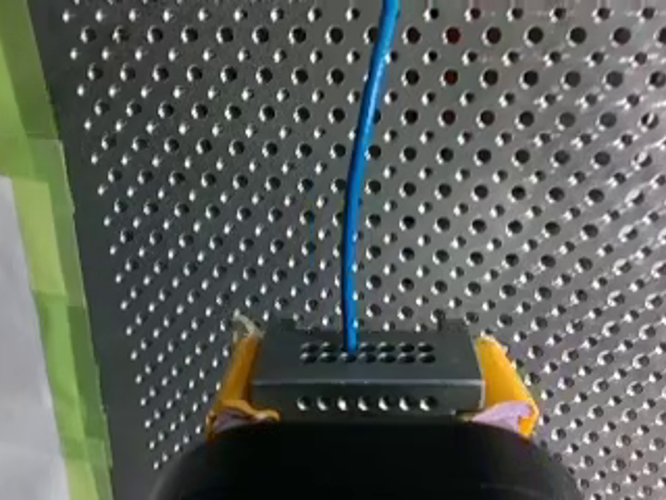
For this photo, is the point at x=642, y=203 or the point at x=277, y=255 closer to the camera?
The point at x=642, y=203
